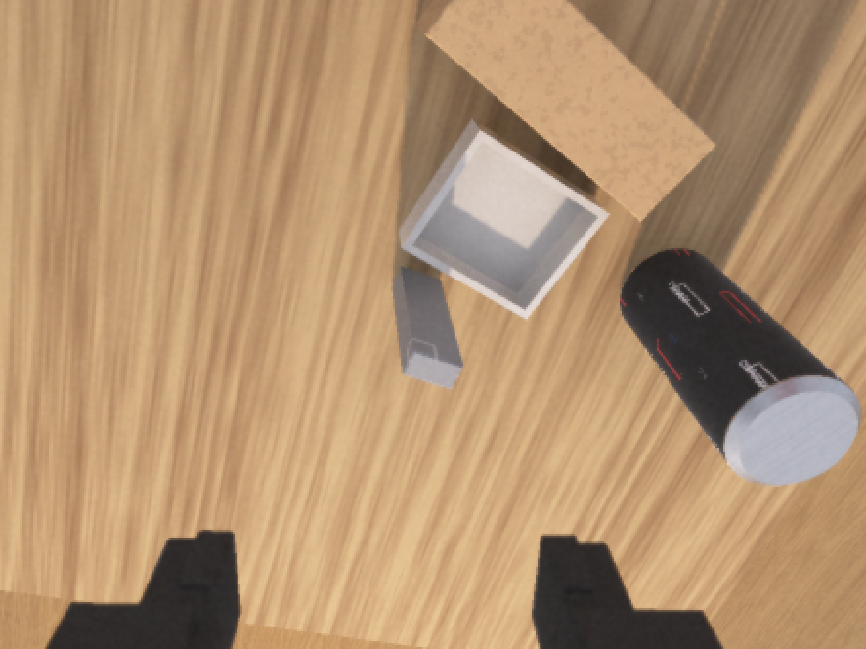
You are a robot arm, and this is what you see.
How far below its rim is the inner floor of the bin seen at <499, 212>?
2 cm
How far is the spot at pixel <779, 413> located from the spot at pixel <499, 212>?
16 cm
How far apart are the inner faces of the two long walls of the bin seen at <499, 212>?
6 cm
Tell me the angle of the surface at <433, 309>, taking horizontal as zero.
90°
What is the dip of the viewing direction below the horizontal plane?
61°
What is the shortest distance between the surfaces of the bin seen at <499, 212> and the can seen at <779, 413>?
4 cm
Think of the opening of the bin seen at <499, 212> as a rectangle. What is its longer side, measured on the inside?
7 cm
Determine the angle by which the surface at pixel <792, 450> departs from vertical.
90°
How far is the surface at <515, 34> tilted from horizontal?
0°
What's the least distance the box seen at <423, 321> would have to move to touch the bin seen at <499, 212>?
1 cm
